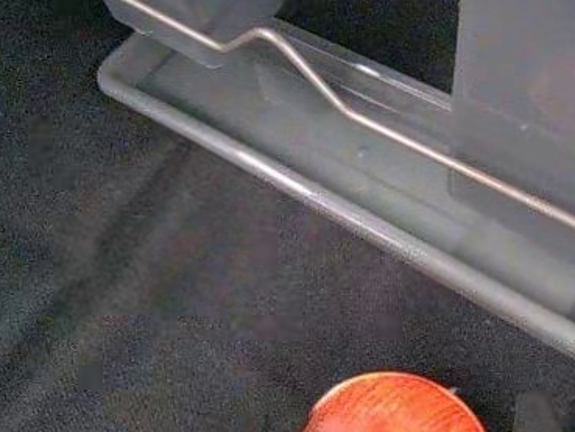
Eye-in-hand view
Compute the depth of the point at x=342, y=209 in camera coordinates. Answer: 0.220 m
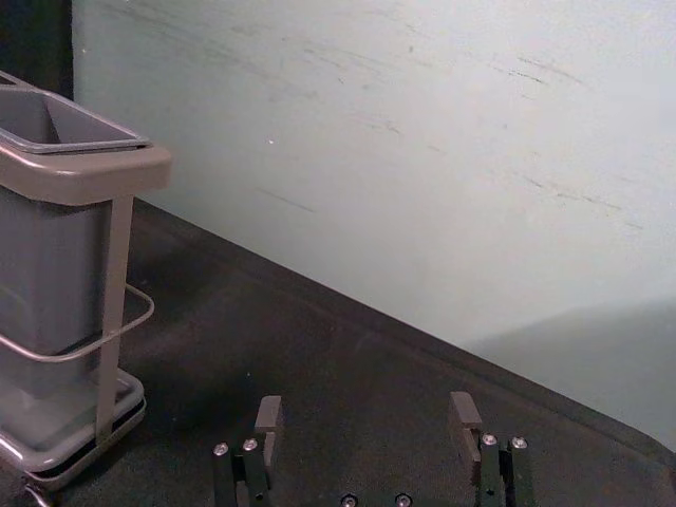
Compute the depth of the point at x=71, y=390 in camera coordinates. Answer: 0.206 m
